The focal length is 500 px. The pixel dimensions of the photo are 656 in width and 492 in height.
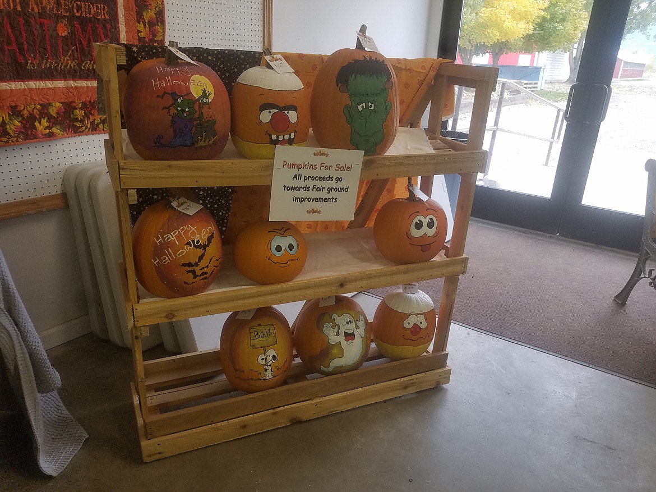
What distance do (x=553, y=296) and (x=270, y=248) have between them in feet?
6.48

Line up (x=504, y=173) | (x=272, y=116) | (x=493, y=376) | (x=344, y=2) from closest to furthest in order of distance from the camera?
1. (x=272, y=116)
2. (x=493, y=376)
3. (x=344, y=2)
4. (x=504, y=173)

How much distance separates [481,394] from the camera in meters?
1.97

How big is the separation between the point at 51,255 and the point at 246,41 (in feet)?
4.22

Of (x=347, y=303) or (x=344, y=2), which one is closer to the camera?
(x=347, y=303)

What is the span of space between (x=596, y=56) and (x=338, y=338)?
111 inches

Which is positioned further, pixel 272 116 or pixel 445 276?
pixel 445 276

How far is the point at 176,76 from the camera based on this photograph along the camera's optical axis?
1.22 metres

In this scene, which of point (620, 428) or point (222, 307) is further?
point (620, 428)

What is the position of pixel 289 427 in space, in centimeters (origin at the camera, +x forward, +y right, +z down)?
(173, -14, 63)

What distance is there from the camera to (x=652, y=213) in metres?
2.56

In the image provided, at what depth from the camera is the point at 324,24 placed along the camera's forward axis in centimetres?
282

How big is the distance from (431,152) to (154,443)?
1255 millimetres

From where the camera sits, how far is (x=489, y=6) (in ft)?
12.2

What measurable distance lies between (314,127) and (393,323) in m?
0.78

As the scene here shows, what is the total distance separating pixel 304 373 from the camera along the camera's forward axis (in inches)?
72.3

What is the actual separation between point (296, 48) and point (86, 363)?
6.05 feet

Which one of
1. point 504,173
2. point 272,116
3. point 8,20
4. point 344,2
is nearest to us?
point 272,116

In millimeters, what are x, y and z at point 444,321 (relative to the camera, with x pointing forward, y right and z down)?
(1967, 460, 298)

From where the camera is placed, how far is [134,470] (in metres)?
1.53

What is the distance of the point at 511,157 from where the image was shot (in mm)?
4012

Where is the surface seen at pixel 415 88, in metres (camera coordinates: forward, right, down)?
(1.82, 0.32, -0.57)

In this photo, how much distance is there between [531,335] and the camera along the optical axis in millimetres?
2408
